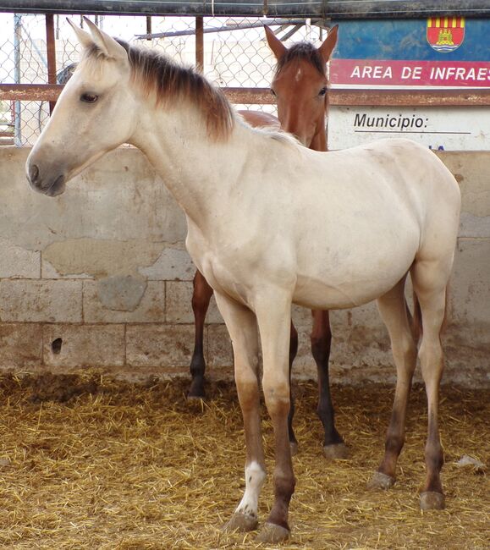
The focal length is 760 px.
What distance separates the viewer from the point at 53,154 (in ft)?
9.34

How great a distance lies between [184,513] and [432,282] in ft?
5.16

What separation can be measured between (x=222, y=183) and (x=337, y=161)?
0.68m

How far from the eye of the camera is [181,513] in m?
3.29

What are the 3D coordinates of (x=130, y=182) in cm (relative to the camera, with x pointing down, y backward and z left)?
(-65, -538, 81)

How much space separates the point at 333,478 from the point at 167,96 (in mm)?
2019

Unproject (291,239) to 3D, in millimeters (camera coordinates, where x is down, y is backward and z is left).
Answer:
(-146, -3094, -189)

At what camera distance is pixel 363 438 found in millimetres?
4410

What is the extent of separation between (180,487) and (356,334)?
214 cm

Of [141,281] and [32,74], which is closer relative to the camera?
[141,281]

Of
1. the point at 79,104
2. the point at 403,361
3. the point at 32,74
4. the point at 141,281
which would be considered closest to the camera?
the point at 79,104

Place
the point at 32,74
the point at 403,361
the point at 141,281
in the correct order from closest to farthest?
the point at 403,361
the point at 141,281
the point at 32,74

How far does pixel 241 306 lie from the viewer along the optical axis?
3.29 metres

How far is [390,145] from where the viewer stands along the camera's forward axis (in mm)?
3838

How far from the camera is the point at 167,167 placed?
3.09 m

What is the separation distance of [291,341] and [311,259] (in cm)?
127

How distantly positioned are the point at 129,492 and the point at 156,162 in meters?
1.56

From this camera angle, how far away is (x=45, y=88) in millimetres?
5367

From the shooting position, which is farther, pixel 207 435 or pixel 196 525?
pixel 207 435

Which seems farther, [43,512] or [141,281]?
[141,281]

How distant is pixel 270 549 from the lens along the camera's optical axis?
290 cm

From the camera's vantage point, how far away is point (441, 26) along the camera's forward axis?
8.53m

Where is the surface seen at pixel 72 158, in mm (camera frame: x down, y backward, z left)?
(-440, -2883, 652)
